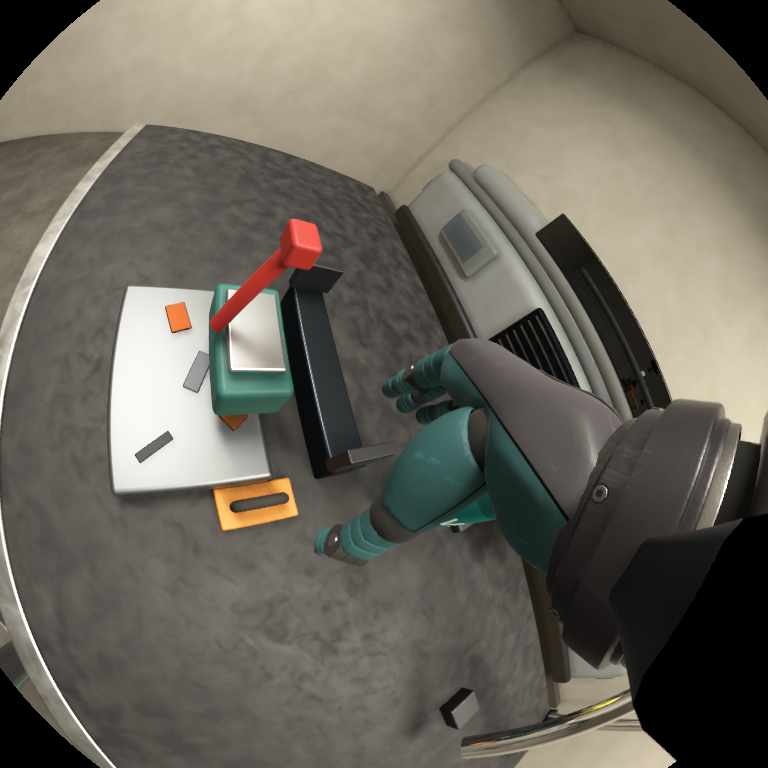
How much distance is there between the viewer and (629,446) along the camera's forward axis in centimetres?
4.0

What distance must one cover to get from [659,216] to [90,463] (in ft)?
8.973

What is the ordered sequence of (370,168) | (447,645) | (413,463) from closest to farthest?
(413,463) → (447,645) → (370,168)

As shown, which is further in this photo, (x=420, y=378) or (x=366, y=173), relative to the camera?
(x=366, y=173)

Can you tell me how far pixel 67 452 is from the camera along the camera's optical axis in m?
0.176

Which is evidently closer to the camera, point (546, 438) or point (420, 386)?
point (546, 438)

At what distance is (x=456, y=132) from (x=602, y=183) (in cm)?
182.7

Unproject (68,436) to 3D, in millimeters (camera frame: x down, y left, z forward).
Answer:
(60, 364, 182)

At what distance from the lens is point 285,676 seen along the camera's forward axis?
0.209 metres

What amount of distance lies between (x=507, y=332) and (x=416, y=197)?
5.998 feet

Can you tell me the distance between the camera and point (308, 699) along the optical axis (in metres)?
0.201

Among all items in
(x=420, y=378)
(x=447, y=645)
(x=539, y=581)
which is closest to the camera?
(x=420, y=378)

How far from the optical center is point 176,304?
0.307m

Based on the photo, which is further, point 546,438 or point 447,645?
point 447,645

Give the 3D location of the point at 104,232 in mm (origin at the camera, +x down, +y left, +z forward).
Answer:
(-260, 480, 275)

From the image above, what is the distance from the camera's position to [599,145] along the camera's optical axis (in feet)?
4.177

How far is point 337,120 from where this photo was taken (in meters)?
2.031

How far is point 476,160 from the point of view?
2.190 m

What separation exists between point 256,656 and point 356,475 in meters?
0.301

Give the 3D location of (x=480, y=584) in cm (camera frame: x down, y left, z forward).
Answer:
(40.5, -19.5, 46.0)

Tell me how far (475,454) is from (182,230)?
0.585m

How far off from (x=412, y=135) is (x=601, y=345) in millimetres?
2930

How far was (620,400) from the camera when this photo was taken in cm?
135.6
